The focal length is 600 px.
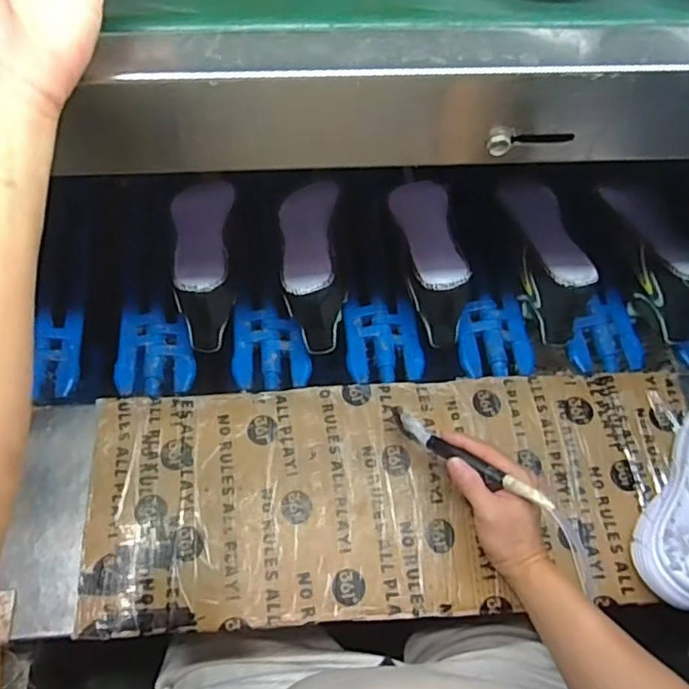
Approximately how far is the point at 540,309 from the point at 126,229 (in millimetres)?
536

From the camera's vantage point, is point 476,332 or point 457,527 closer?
point 457,527

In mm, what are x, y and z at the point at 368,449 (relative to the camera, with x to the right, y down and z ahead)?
(25, 116, 647)

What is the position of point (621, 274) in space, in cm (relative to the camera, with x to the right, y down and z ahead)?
(38.0, -9.4, 84.1)

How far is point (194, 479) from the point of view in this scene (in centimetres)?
62.1

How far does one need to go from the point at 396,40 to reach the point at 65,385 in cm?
54.6

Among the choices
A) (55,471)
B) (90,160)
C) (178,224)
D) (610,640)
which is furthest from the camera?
(178,224)

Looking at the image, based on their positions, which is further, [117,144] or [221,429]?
[221,429]

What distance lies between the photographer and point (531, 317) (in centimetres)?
79.9

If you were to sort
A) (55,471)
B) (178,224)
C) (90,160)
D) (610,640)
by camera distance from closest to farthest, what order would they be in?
(610,640) < (90,160) < (55,471) < (178,224)

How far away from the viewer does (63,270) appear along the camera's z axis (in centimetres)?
75.5

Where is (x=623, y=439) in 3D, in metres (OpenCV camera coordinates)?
(0.316, 0.111, 0.688)

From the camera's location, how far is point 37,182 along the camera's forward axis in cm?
30.8

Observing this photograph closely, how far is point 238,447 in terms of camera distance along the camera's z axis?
639 mm

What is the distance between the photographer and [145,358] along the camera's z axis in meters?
0.718

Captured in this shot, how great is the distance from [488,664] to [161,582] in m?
0.363

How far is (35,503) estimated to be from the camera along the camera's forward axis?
1.981 ft

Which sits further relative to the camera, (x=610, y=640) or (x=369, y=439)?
(x=369, y=439)

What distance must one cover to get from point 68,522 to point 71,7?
18.94 inches

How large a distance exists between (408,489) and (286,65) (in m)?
0.430

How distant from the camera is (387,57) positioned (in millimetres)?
366

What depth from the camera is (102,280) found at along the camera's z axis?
75.9 centimetres

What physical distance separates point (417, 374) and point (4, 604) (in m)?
0.507
